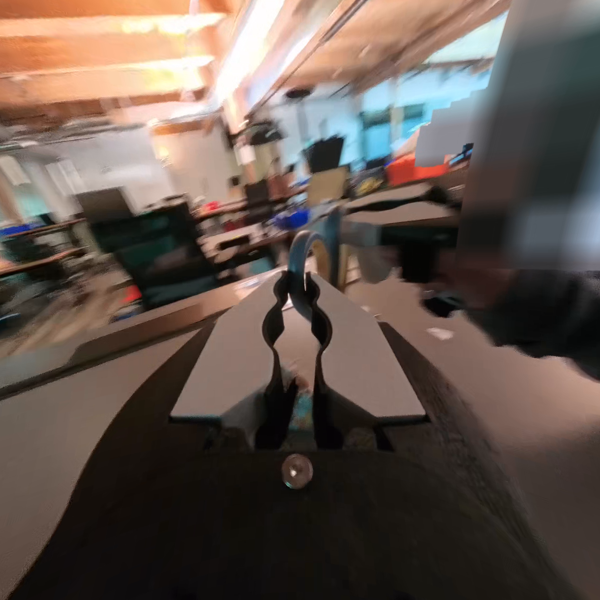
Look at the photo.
I'd like to know the distance between the spot at (253, 219) and the spot at (42, 50). Roughly is fine. Use a full sentence. The actual distance between the spot at (253, 219) and the spot at (42, 50) is close to 3.8 m.
What is the distance between the camera and the spot at (553, 406)? Roughly is fine. Use a full sentence. The spot at (553, 406) appears at a camera distance of 0.2 m.
I want to know how far the spot at (102, 41) is from the camera. Roughly is fine. Use a full sentence. Looking through the camera, the spot at (102, 41) is about 3.8 m away.
the spot at (253, 219) further than 2 m from cam
Reply YES or NO. YES.
Which is farther from the spot the photo was taken from, the spot at (109, 326) or the spot at (68, 229)? Use a full sentence. Checking the spot at (109, 326) against the spot at (68, 229), the farther from the camera turns out to be the spot at (68, 229).
Please tell me the depth of the spot at (432, 334) as seen from the camera. Roughly is fine. Use a full sentence. The spot at (432, 334) appears at a camera distance of 0.3 m.
